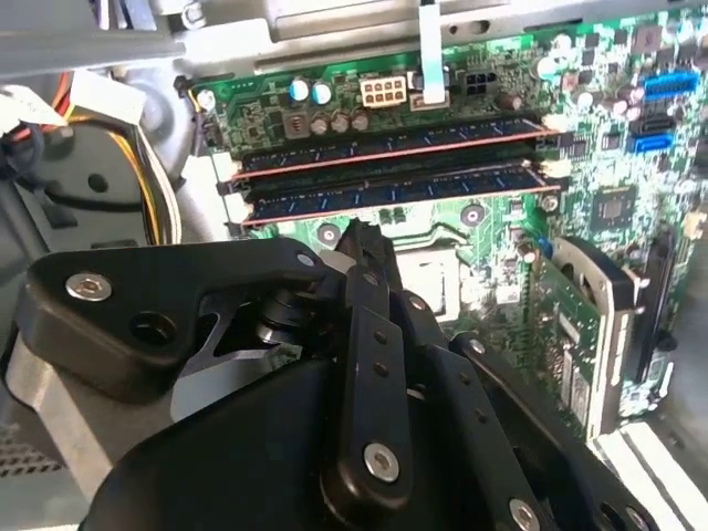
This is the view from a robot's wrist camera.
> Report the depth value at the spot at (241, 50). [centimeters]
Approx. 19.4 cm.
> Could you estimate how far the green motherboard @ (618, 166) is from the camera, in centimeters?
Approx. 21.3 cm.
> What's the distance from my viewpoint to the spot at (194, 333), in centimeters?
Approx. 7.2 cm.
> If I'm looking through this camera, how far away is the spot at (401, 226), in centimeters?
Approx. 22.7 cm.
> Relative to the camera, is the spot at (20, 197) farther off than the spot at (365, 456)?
Yes.
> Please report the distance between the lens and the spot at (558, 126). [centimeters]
Approx. 17.8 cm.
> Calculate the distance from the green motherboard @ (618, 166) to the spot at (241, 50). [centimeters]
Approx. 18.7 cm.
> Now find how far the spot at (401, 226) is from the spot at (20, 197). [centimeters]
Approx. 20.0 cm.
